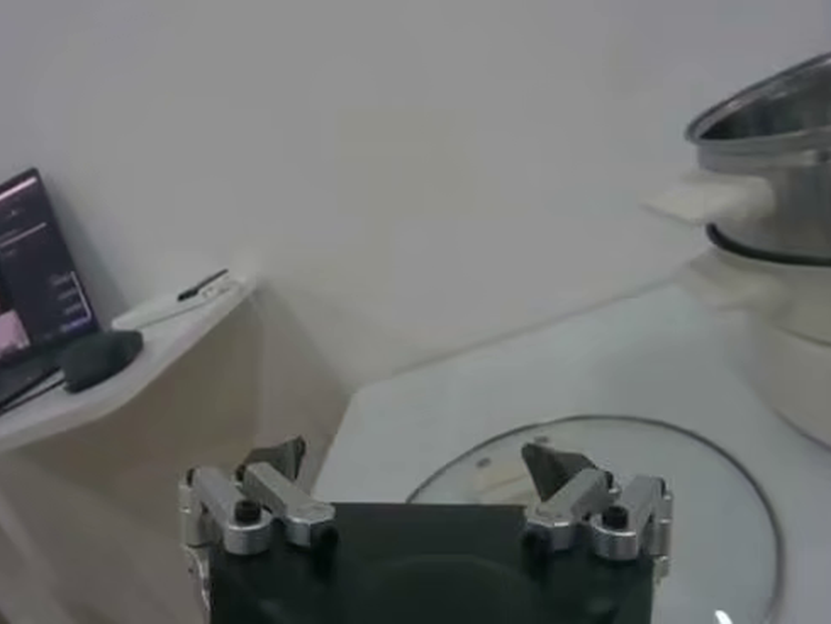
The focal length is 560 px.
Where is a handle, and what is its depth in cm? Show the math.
Location: (709, 197)
Endpoints: (655, 198), (774, 198)
Span in pixels = 774 - 655 = 119 px
Physical span ≈ 7.2 cm
Distance = focal length × physical span / span in pixels = 560 × 7.2 / 119 = 33.9 cm
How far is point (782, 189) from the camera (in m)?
0.299
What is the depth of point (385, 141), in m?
0.694
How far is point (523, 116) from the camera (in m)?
0.659
